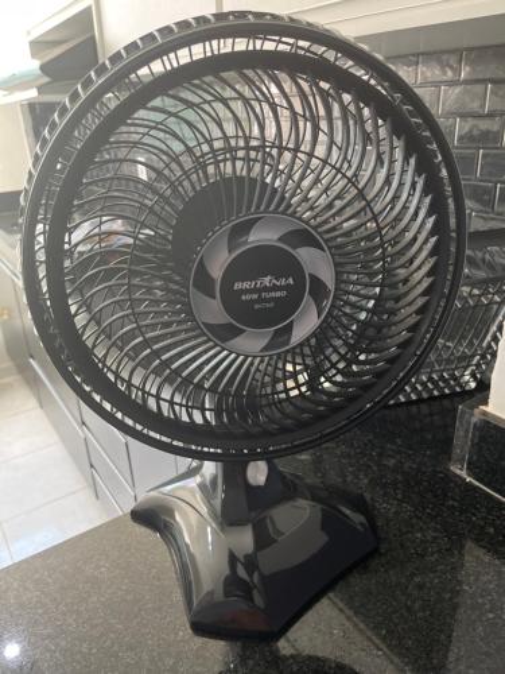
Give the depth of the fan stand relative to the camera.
73.9 cm

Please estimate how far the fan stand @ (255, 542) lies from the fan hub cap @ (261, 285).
26.1 cm

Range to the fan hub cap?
60.0 cm

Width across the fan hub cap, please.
10.8 cm

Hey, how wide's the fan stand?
21.9 cm

